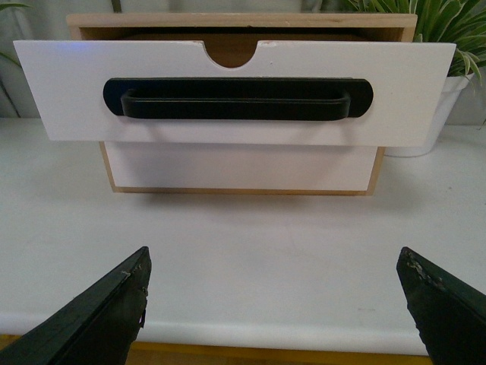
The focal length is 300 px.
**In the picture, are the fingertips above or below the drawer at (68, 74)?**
Below

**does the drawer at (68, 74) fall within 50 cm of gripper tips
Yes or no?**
Yes

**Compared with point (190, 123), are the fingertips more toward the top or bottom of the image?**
Bottom

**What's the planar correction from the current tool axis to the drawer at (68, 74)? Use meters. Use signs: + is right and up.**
-0.143, 0.029

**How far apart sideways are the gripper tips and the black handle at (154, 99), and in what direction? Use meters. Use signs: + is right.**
-0.070

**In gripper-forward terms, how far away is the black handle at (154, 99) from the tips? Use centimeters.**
13.5

